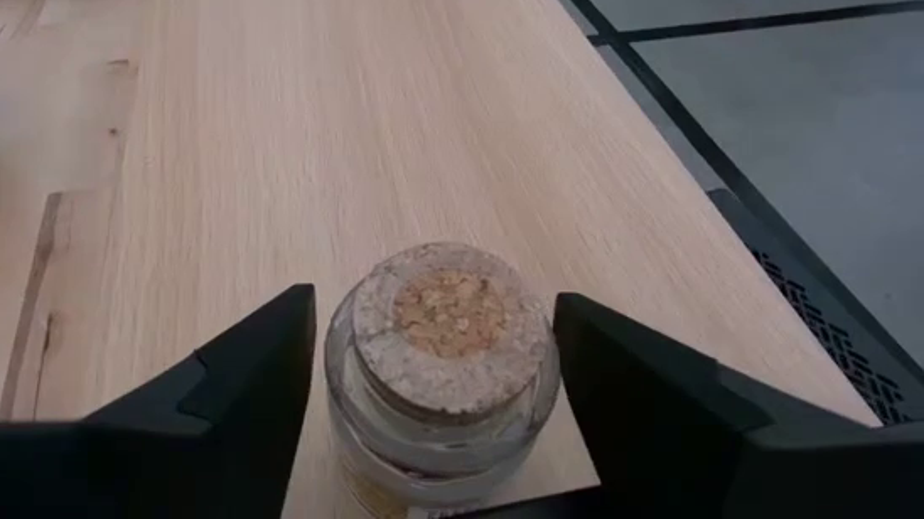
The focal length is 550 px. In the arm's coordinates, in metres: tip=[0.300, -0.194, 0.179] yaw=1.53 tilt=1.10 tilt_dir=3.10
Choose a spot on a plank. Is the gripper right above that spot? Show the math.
Plank: pixel (334, 64)
Going straight down, the gripper lands at: (439, 312)
Gap right in the image ~ -0.033 m
Gap up in the image ~ 0.145 m
Image right, in the arm's axes = (cos(yaw), sin(yaw)) = (cos(1.53), sin(1.53)) = (0.041, 0.999)
Image up, in the arm's axes = (-sin(yaw), cos(yaw)) = (-0.999, 0.041)
Move = gap right * image right + gap up * image up = -0.033 * (0.041, 0.999) + 0.145 * (-0.999, 0.041) = (-0.146, -0.027) m
New position = tip + move = (0.300, -0.194) + (-0.146, -0.027) = (0.154, -0.221) m
Length of the move = sqrt((-0.146)**2 + (-0.027)**2) = 0.148 m
Lined up (within 0.02 m)? 0.148 >= 0.02, so no
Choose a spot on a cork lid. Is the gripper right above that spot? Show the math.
Cork lid: pixel (434, 354)
Going straight down, the gripper lands at: (439, 312)
Gap right in the image ~ -0.002 m
Gap up in the image ~ -0.016 m
Image right, in the arm's axes = (cos(yaw), sin(yaw)) = (cos(1.53), sin(1.53)) = (0.041, 0.999)
Image up, in the arm's axes = (-sin(yaw), cos(yaw)) = (-0.999, 0.041)
Move = gap right * image right + gap up * image up = -0.002 * (0.041, 0.999) + (-0.016) * (-0.999, 0.041) = (0.016, -0.003) m
New position = tip + move = (0.300, -0.194) + (0.016, -0.003) = (0.316, -0.197) m
Length of the move = sqrt(0.016**2 + (-0.003)**2) = 0.016 m
Lined up (within 0.02 m)? 0.016 < 0.02, so yes
